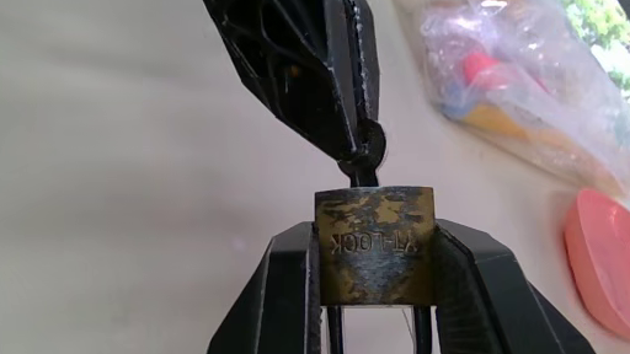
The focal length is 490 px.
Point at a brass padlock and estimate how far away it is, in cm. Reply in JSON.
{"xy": [374, 243], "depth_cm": 9.6}
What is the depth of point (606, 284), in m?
0.422
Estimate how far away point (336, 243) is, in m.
0.097
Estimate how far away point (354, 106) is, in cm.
10.7
